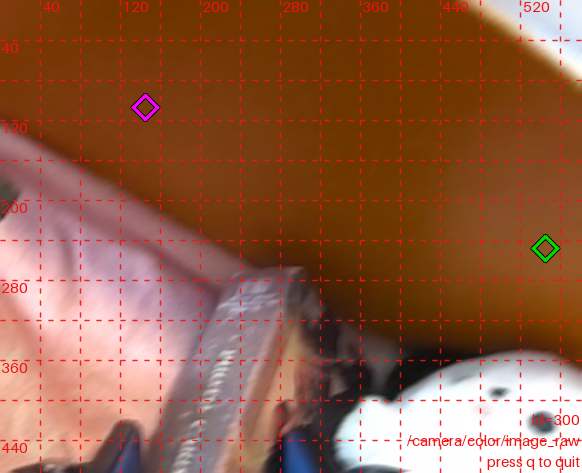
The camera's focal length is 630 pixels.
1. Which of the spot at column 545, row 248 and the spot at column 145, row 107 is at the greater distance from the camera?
The spot at column 145, row 107.
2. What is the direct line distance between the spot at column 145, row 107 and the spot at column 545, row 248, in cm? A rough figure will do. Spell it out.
Ten centimetres.
